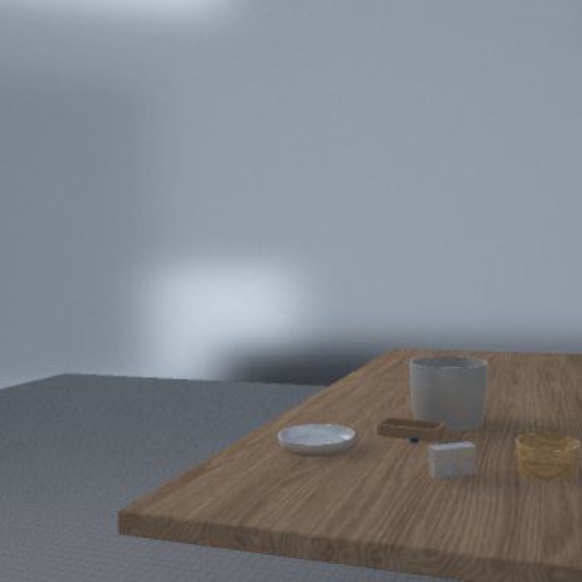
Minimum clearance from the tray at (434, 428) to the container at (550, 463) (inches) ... 6.4 inches
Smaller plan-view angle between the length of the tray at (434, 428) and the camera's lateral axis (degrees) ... 31°
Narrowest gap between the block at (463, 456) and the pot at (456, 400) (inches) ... 7.9 inches
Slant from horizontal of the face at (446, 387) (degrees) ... 88°
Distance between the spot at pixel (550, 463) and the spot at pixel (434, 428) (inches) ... 10.9 inches
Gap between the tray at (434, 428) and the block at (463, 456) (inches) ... 5.8 inches
